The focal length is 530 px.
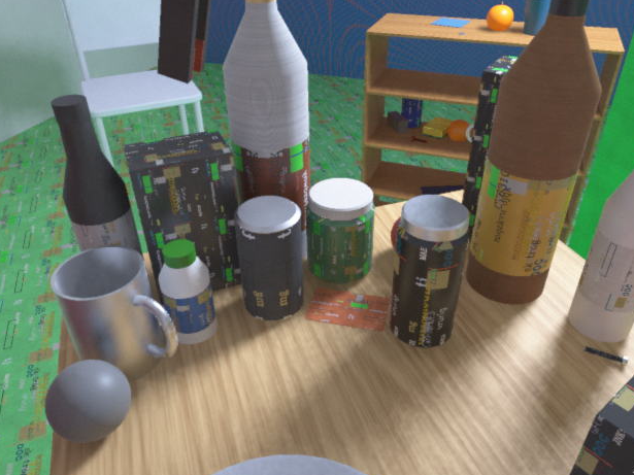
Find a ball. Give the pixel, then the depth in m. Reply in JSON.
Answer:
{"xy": [88, 401], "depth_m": 0.420}

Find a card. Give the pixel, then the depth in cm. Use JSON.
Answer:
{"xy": [348, 309], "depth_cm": 58.6}

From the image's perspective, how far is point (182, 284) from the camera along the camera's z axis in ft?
1.662

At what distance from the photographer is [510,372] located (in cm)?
51.1

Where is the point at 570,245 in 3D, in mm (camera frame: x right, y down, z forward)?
(462, 15, 970)

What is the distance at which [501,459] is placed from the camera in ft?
1.432

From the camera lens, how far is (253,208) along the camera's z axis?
531 mm

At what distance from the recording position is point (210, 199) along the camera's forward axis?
550 mm

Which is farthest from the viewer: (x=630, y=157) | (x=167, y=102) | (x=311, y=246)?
(x=167, y=102)

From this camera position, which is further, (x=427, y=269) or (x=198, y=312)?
(x=198, y=312)

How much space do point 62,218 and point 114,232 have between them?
1.912m

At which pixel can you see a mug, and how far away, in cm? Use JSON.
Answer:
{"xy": [115, 313], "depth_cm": 46.2}

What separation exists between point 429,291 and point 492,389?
11.0cm

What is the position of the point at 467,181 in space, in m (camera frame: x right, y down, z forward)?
(0.184, -0.068, 0.650)

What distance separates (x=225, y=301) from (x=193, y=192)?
13.5cm

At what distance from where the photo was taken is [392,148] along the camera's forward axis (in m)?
1.601

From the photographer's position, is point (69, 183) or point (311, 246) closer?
point (69, 183)

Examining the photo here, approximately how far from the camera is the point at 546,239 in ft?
1.783

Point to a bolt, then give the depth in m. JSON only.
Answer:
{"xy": [607, 355], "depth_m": 0.518}

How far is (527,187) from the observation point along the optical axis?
1.670 feet

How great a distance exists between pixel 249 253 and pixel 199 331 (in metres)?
0.097
